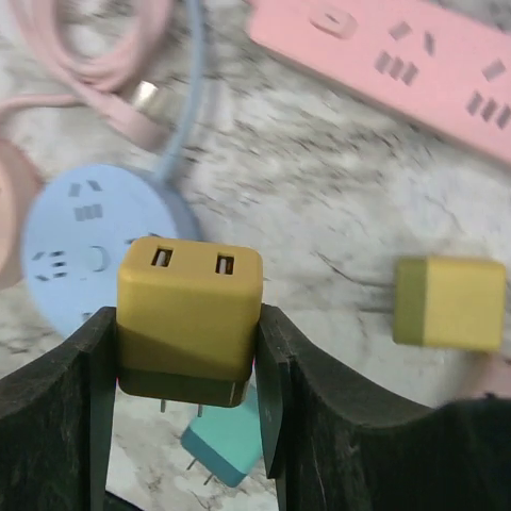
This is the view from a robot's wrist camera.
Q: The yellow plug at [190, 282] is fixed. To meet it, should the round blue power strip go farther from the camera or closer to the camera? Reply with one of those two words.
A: closer
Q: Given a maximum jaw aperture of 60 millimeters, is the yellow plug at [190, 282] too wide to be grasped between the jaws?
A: No.
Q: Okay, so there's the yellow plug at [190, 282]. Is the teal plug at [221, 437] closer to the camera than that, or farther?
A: farther
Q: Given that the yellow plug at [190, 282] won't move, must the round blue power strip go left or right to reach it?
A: right
